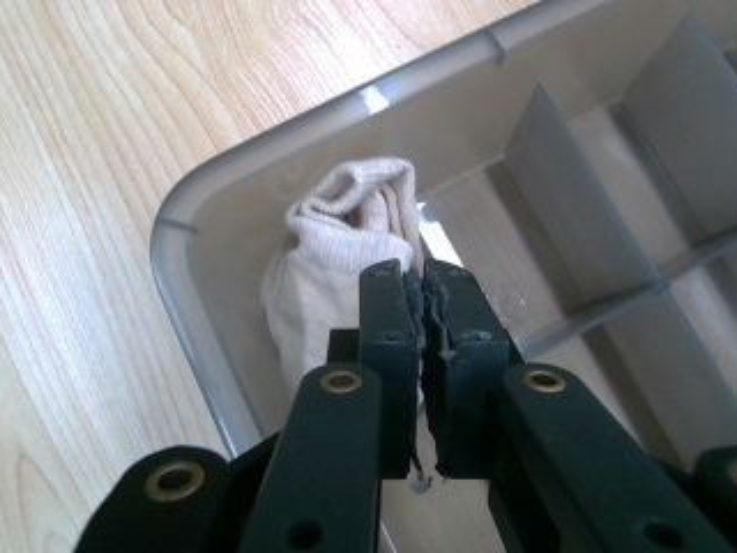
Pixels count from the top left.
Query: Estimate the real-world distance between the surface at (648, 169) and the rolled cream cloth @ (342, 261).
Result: 6.1 inches
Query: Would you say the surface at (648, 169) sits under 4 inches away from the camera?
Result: No
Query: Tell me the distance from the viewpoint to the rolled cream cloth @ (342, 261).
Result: 4.6 inches
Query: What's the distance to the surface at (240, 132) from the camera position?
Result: 8.3 inches
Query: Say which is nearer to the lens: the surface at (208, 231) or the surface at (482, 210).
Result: The surface at (208, 231)
